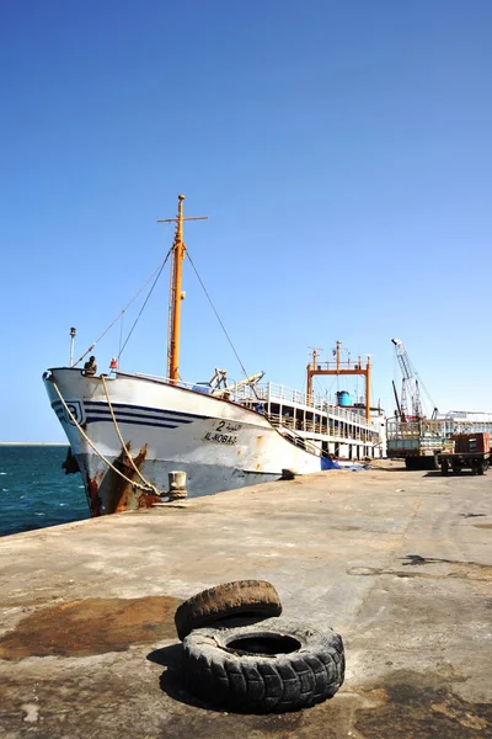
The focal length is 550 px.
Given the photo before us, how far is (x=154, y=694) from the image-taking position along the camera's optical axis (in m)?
3.11

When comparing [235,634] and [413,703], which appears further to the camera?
[235,634]

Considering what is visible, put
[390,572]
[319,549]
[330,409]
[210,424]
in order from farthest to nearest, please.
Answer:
1. [330,409]
2. [210,424]
3. [319,549]
4. [390,572]

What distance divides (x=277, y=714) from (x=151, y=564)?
357 centimetres

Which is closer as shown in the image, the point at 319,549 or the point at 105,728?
the point at 105,728

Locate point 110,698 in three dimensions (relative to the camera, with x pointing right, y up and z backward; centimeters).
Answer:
(-75, -181, -302)

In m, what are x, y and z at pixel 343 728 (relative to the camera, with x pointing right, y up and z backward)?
(0.49, -1.80, -2.76)

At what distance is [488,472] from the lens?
26.0 m

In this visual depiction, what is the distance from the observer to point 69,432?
57.9ft

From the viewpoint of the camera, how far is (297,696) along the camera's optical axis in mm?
2984

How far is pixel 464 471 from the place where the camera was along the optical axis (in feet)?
88.8

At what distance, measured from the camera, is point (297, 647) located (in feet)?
11.6

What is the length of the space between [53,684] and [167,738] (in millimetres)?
924

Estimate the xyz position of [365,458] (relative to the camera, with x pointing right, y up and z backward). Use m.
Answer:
(9.13, -6.79, -41.78)

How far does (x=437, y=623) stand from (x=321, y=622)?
906 millimetres

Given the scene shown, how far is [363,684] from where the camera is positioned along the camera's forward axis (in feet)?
10.7

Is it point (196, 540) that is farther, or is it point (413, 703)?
point (196, 540)

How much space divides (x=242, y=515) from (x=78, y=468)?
1006 cm

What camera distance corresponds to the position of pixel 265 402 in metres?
24.0

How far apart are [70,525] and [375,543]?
16.9 feet

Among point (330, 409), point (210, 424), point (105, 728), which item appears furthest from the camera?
point (330, 409)

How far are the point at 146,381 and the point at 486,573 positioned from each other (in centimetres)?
1237

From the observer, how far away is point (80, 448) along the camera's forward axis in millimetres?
17016
